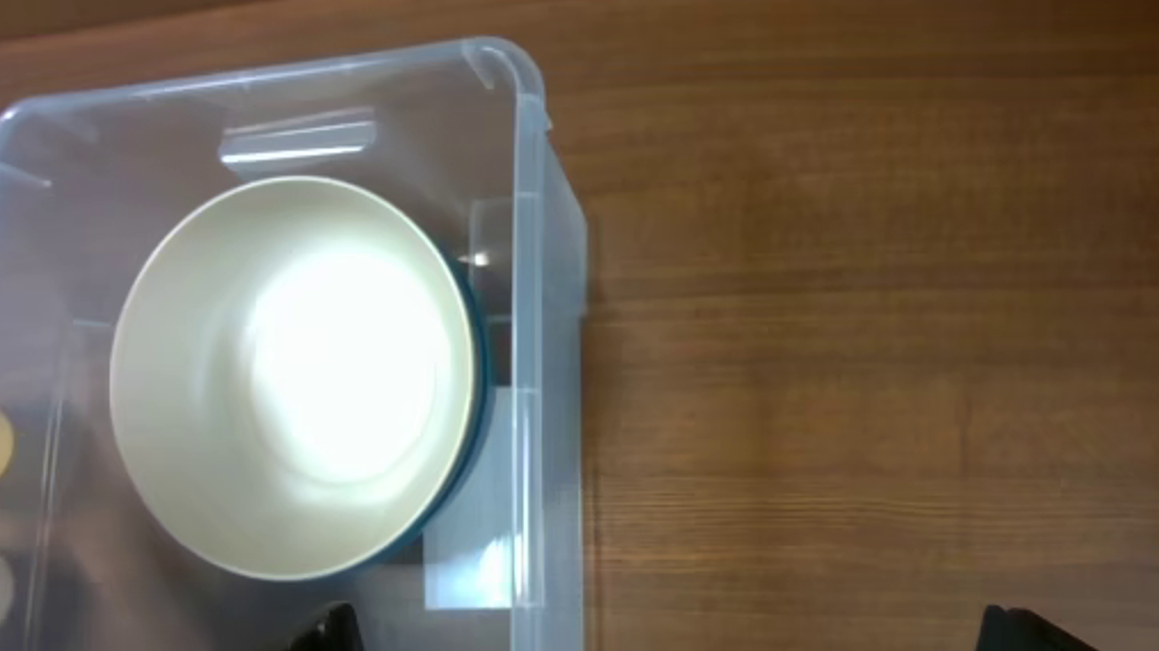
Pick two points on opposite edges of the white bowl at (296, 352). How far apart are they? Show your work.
Real span ~ 19.6 cm
Edge pixels: (129, 470), (458, 285)
Apparent span = sqrt((458 - 129)**2 + (470 - 285)**2) = 377 px
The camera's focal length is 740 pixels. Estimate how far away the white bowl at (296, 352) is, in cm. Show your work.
Depth = focal length * real span / apparent span = 740 * 19.6 / 377 = 38.5 cm
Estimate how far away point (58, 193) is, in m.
0.367
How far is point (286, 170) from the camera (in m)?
0.380
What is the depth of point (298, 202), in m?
0.378
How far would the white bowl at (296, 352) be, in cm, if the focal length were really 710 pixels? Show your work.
Depth = focal length * real span / apparent span = 710 * 19.6 / 377 = 36.9 cm
